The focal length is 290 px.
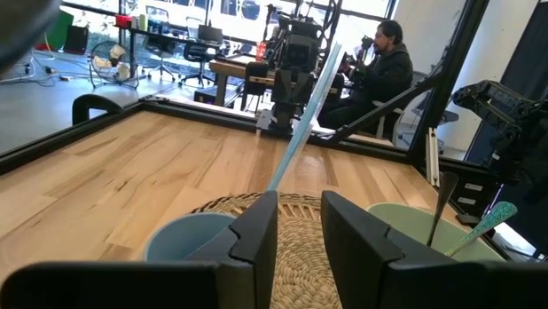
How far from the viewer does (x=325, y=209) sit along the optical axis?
0.10 metres

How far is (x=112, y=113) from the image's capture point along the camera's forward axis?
64.3 cm

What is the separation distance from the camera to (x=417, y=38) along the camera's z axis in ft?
11.84

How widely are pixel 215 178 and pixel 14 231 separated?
263mm

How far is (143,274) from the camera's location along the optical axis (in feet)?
0.12

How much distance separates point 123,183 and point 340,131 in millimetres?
519

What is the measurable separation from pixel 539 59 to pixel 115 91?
4.22m

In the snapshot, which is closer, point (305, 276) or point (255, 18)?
point (305, 276)

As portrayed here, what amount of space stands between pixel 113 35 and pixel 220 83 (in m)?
2.99

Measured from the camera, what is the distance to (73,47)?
13.683 ft

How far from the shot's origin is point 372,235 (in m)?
0.07

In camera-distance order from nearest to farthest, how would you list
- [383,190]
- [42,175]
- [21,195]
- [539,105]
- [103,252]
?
[103,252]
[21,195]
[42,175]
[383,190]
[539,105]

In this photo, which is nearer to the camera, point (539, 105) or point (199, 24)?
point (539, 105)

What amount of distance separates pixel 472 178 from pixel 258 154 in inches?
22.45

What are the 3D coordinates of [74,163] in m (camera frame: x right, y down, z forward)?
(-0.313, 0.015, 0.448)

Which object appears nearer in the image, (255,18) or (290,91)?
(290,91)

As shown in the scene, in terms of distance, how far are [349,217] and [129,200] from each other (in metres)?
0.38

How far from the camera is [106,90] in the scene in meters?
3.57

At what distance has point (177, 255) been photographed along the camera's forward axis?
206 mm

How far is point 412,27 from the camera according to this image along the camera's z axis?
3593mm

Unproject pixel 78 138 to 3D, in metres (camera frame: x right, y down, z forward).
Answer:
(-0.360, -0.029, 0.525)

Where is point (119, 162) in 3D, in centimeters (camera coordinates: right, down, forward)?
(-25.9, 1.4, 47.8)

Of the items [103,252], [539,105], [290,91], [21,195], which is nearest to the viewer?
[103,252]
